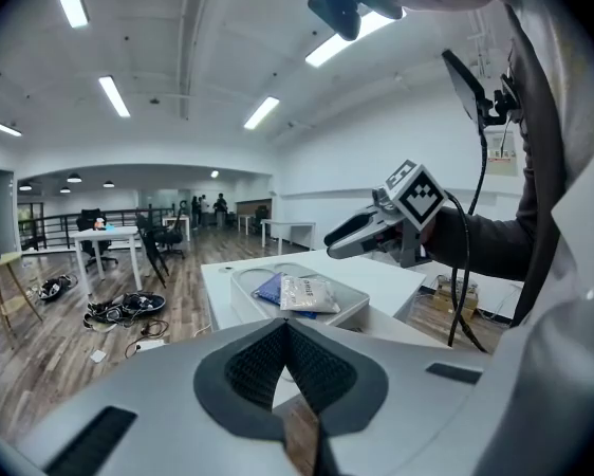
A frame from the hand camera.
distance to the point at (237, 193) minus distance to the point at (218, 313): 522 centimetres.
distance to the point at (159, 124) minus distance to the point at (415, 312): 107 centimetres.
less depth (the point at (389, 163) vs the point at (300, 239)): The point at (389, 163).
distance from camera to the point at (365, 149): 252 centimetres.
range the point at (365, 149) to the point at (159, 124): 464 centimetres.
